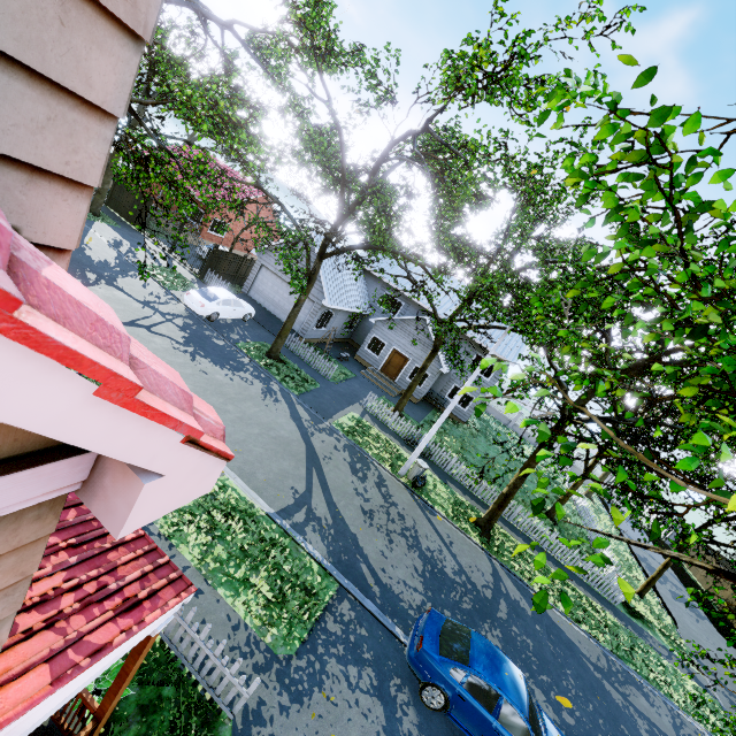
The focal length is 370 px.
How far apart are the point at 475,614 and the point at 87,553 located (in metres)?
12.1

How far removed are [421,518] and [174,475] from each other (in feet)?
49.4

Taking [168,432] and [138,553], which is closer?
[168,432]

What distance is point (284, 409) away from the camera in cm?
1647

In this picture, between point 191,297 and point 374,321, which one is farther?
point 374,321

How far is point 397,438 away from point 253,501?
1083 centimetres

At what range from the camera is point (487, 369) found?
1121 inches

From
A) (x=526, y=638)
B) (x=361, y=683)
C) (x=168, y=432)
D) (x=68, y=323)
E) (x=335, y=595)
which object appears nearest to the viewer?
(x=68, y=323)

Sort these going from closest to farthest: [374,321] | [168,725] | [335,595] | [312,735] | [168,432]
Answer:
[168,432] < [168,725] < [312,735] < [335,595] < [374,321]

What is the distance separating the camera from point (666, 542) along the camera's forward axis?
34.9 metres

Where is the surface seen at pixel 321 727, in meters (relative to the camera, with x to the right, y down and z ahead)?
(-0.86, 6.66, 6.82)

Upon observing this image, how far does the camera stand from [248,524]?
9961 mm

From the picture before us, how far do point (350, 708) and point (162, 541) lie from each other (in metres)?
5.21

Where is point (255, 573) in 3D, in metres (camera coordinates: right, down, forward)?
(-2.68, 4.91, 8.80)

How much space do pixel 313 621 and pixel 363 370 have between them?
19.4 meters

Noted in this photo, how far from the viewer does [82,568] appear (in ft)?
11.5

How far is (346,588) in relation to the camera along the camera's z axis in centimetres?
996

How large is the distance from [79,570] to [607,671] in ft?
57.3

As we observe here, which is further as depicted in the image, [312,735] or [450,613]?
[450,613]

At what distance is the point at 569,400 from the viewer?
2.12 meters

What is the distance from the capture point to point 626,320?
3078mm

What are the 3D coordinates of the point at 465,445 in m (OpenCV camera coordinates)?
(6.71, 5.36, 25.42)

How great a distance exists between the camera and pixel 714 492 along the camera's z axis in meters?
1.86
